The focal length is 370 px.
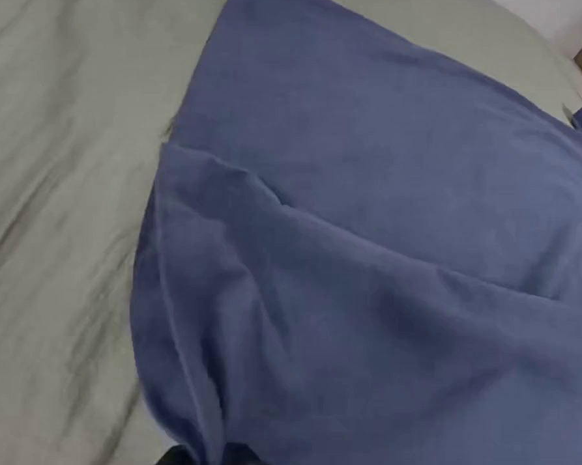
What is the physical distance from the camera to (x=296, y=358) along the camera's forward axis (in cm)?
13.4

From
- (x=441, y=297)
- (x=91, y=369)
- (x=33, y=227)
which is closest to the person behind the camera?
(x=91, y=369)

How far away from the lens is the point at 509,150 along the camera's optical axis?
0.288m

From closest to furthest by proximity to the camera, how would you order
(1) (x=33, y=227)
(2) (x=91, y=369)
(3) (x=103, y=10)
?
(2) (x=91, y=369) < (1) (x=33, y=227) < (3) (x=103, y=10)

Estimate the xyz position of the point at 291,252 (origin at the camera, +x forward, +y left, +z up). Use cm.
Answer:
(15.6, 0.0, -0.8)

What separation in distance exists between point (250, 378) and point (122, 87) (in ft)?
0.558

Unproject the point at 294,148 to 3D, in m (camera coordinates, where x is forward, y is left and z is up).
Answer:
(0.196, -0.003, 0.045)

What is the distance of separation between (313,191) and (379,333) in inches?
2.94

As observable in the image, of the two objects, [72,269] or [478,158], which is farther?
[478,158]

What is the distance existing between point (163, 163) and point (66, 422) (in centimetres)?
12.0

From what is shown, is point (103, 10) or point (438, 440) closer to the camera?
point (438, 440)

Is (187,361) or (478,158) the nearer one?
(187,361)

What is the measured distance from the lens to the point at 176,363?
4.59 inches

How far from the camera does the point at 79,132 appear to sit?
16.2 centimetres

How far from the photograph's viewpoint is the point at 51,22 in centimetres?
21.4

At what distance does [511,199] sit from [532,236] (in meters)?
0.030

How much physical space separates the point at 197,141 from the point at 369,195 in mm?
92

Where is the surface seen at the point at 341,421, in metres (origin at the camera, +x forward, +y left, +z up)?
(0.127, -0.022, -0.070)

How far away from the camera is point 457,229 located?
205 mm

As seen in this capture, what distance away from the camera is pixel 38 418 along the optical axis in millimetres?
93

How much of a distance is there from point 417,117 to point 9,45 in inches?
11.43

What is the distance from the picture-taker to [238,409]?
0.117 m

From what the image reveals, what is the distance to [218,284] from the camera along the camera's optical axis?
13.6cm
